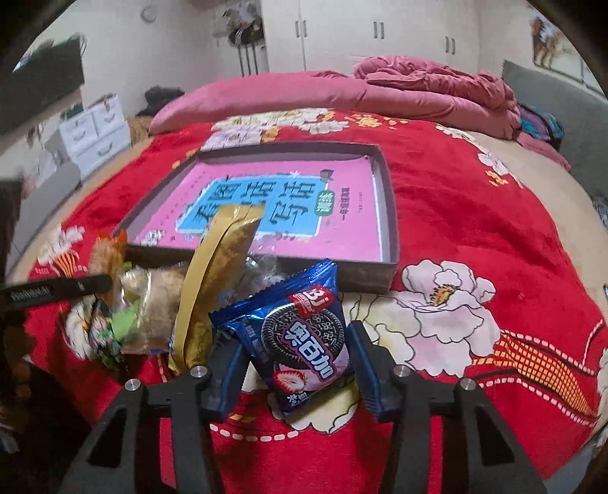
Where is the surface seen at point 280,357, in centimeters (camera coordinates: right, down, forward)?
(-1.0, 4.3, 10.3)

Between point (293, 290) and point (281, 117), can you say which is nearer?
point (293, 290)

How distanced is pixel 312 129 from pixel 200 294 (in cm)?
38.3

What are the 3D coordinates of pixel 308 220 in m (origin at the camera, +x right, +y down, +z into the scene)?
(0.007, -0.046, 0.231)

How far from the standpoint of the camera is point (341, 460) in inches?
3.71

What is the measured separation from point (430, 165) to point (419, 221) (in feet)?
0.45

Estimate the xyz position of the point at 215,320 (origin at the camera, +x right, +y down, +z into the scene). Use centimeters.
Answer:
(-4.0, 2.5, 10.0)

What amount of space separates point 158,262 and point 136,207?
114 mm

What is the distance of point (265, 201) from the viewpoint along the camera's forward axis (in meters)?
0.26

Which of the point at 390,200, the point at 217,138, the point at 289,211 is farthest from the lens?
the point at 217,138

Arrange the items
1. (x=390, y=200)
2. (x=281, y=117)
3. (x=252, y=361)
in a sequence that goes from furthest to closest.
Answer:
(x=281, y=117) → (x=390, y=200) → (x=252, y=361)

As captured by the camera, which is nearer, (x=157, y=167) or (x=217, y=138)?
(x=157, y=167)

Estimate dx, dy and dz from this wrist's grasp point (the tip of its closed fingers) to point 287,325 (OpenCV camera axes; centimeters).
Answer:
(-0.7, -1.0, -2.5)

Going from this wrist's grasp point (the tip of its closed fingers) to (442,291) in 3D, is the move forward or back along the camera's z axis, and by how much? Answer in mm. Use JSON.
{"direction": "forward", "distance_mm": 22}

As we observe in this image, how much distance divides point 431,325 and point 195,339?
0.479 ft

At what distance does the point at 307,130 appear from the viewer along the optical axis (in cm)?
37.8

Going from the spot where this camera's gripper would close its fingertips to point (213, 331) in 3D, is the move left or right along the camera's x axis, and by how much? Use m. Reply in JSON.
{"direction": "left", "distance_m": 0.044}

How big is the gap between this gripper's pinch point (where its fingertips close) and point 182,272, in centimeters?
10.2

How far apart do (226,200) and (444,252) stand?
250mm

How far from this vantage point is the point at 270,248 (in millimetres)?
209

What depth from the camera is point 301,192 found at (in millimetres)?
266

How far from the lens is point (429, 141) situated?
0.34 m

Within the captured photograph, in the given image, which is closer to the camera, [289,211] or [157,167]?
[289,211]

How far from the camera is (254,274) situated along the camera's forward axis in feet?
0.47

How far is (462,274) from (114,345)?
27.8 cm

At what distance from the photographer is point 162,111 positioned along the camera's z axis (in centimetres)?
66.8

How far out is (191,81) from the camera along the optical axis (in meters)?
1.93
